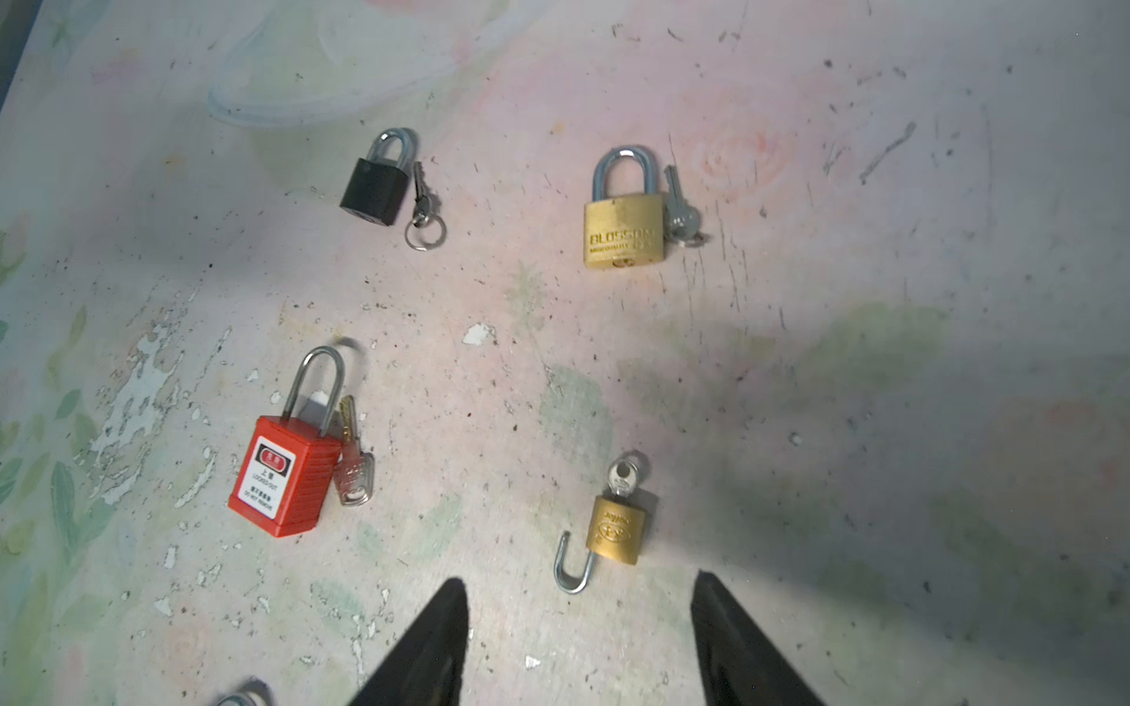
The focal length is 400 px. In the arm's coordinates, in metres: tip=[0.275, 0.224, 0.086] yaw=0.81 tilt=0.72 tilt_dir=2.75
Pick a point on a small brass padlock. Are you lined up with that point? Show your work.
Small brass padlock: pixel (617, 528)
Where the gripper would land if lowered vertically: (621, 541)
Offset right in the picture: about -0.001 m
Offset up in the picture: about 0.004 m
Picture right, in the arm's axes = (cos(yaw), sin(yaw)) = (cos(0.81), sin(0.81)) = (0.689, 0.724)
Picture up, in the arm's axes = (-sin(yaw), cos(yaw)) = (-0.724, 0.689)
Move = offset right * picture right + offset up * picture up = -0.001 * (0.689, 0.724) + 0.004 * (-0.724, 0.689) = (-0.004, 0.002) m
New position = tip + move = (0.275, 0.224) + (-0.004, 0.002) = (0.271, 0.226) m
Length of the move = sqrt((-0.004)^2 + 0.002^2) = 0.004 m
Lined up (within 0.02 m)? 0.004 < 0.02, so yes
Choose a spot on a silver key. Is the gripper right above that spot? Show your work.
Silver key: pixel (624, 475)
Where the gripper would land if lowered vertically: (621, 541)
Offset right in the picture: about 0.001 m
Offset up in the picture: about 0.023 m
Picture right, in the arm's axes = (cos(yaw), sin(yaw)) = (cos(0.81), sin(0.81)) = (0.689, 0.724)
Picture up, in the arm's axes = (-sin(yaw), cos(yaw)) = (-0.724, 0.689)
Move = offset right * picture right + offset up * picture up = 0.001 * (0.689, 0.724) + 0.023 * (-0.724, 0.689) = (-0.016, 0.017) m
New position = tip + move = (0.275, 0.224) + (-0.016, 0.017) = (0.259, 0.241) m
Length of the move = sqrt((-0.016)^2 + 0.017^2) = 0.023 m
Lined up (within 0.02 m)? 0.023 >= 0.02, so no
